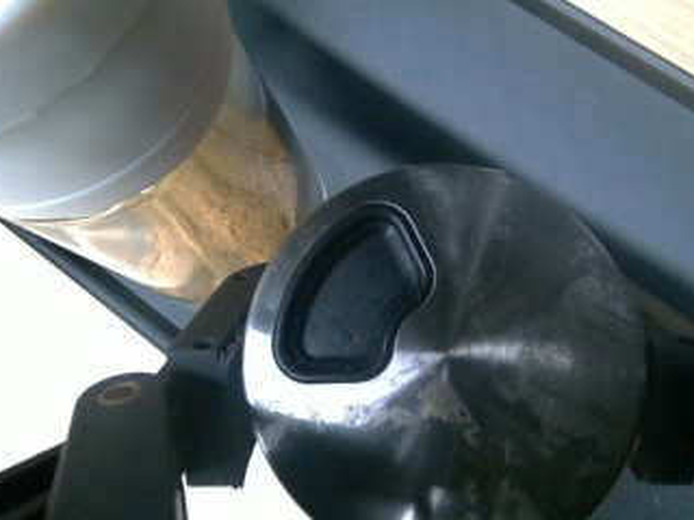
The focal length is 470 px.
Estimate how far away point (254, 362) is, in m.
0.071
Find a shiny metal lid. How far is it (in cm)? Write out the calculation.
Location: (447, 362)
Edge pixels: (246, 341), (643, 341)
Size in pixels = 643 - 246 = 397 px
Actual size ≈ 5.9 cm
Depth = focal length * actual size / size in pixels = 470 * 5.9 / 397 = 7.0 cm
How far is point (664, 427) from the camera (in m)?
0.075
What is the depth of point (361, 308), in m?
0.073
